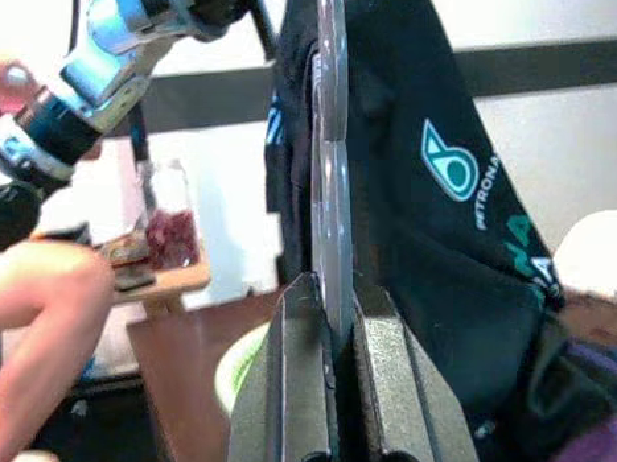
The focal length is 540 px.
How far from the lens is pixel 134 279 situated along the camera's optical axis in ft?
3.400

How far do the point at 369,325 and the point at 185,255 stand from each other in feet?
3.506

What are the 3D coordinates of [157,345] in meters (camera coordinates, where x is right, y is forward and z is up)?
(-0.250, 0.878, -0.190)

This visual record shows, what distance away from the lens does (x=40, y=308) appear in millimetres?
885

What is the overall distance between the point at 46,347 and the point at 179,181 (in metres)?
0.447

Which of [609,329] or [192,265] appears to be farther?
[192,265]

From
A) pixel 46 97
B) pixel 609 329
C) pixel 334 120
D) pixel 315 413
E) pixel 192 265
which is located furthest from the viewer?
pixel 192 265

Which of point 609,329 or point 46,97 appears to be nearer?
point 46,97

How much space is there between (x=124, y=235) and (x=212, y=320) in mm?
451

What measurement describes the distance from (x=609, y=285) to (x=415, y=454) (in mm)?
1071

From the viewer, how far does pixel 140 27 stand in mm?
324

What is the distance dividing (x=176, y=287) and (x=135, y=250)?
18.2cm

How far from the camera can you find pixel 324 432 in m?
0.067

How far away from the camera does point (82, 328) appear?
867 millimetres

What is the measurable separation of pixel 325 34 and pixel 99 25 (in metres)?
0.291

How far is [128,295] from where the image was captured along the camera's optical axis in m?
1.011

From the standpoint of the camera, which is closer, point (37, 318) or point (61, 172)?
point (61, 172)

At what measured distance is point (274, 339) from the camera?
0.081 metres

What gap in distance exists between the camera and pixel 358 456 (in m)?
0.071

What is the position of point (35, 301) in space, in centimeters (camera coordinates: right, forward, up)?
(-46.4, 88.4, -12.0)

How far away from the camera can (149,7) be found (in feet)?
1.017

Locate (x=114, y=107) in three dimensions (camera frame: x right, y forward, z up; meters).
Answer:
(-0.142, 0.381, 0.090)

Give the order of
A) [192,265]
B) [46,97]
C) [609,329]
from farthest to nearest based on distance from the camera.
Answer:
1. [192,265]
2. [609,329]
3. [46,97]
